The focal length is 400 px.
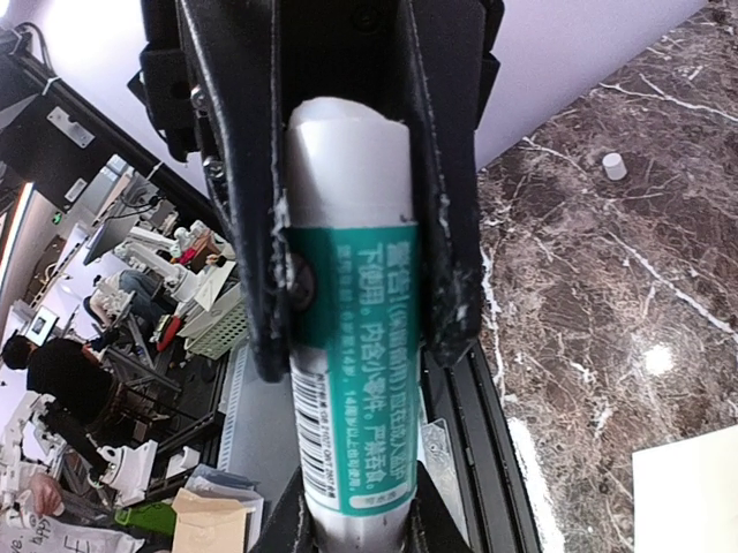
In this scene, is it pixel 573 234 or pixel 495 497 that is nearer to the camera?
pixel 495 497

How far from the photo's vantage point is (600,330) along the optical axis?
307 millimetres

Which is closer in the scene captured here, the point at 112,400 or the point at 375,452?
the point at 375,452

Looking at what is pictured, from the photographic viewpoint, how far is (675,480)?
0.617ft

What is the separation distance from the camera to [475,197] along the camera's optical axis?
60 millimetres

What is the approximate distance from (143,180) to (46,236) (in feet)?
16.485

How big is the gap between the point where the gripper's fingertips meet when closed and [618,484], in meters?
0.251

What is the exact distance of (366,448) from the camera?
0.060m

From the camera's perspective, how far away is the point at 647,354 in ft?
0.856

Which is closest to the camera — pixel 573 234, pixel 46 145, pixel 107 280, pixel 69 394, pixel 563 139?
pixel 573 234

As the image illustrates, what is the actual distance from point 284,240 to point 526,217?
46.4 centimetres

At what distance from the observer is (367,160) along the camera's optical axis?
0.055m

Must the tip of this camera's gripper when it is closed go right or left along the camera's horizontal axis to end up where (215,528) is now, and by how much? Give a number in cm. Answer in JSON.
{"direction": "left", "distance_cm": 20.9}

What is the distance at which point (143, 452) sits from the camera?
752mm

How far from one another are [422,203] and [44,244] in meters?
5.811

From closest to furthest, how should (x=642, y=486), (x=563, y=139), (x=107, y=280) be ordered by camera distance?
(x=642, y=486) < (x=563, y=139) < (x=107, y=280)

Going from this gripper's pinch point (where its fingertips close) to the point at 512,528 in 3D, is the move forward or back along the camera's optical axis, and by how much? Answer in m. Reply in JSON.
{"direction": "forward", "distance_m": 0.164}

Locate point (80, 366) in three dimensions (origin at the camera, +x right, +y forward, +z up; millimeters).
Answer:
(-1772, 2045, -572)

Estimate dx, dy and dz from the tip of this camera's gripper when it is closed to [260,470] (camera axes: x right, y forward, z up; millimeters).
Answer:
(-144, 424, -230)

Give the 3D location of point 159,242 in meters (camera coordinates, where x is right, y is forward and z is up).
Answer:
(-0.607, 1.102, 0.106)

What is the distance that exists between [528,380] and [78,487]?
333.3 cm

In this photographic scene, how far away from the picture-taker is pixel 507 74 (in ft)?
1.693

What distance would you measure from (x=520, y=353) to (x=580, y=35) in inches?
19.67

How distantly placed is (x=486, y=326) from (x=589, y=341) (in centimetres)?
12.1

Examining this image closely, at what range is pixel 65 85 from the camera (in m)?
0.479

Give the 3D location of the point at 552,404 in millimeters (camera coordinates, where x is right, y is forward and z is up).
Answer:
(168, 301, -110)

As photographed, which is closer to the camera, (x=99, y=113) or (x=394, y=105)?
(x=394, y=105)
